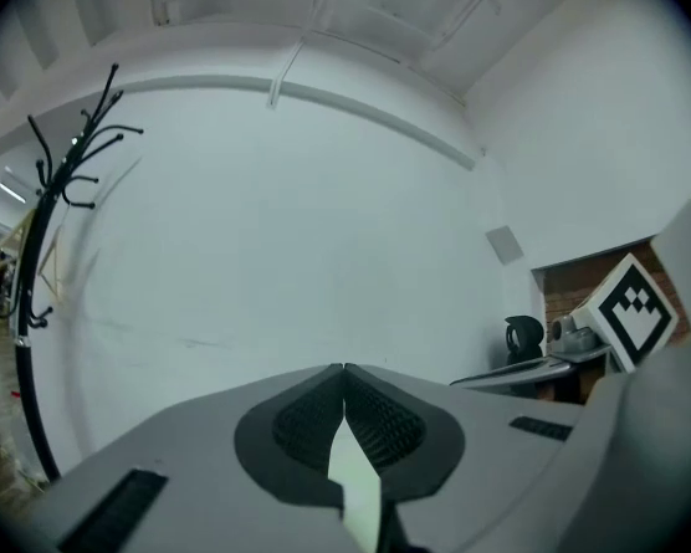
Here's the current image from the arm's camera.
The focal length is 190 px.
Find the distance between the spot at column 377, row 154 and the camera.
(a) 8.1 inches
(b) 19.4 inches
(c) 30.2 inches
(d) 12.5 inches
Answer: c
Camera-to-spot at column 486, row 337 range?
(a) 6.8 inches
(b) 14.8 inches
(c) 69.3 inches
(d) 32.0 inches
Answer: d
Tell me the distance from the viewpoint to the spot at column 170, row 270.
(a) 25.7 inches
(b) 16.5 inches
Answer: b
